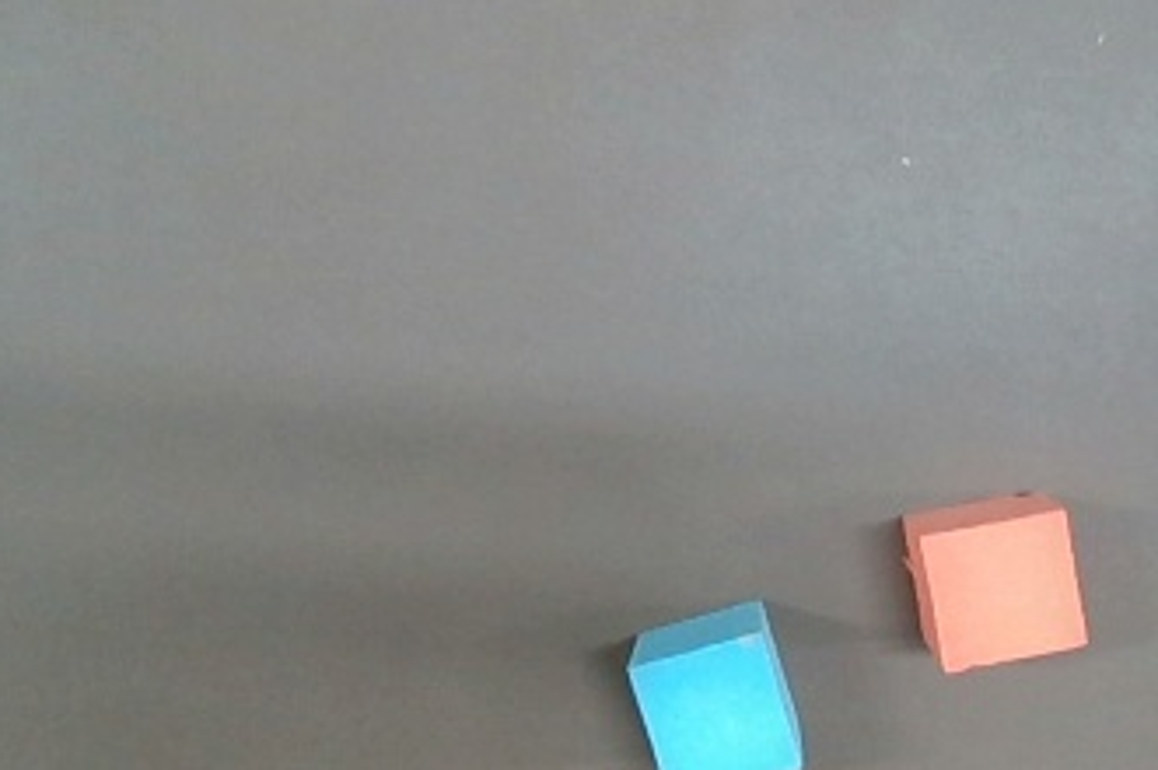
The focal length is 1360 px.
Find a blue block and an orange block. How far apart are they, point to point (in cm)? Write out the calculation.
Blue block: pixel (708, 677), depth ≈ 56.2 cm
Orange block: pixel (995, 561), depth ≈ 55.7 cm
Gap across the image ≈ 12.8 cm
Depth gap = 56.2 - 55.7 = 0.5 cm
Straight-line distance = √(gap across the image² + depth gap²) = √(12.8² + 0.5²) = 12.8 cm
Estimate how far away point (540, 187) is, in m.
0.601
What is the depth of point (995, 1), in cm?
59.8
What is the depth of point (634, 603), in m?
0.615
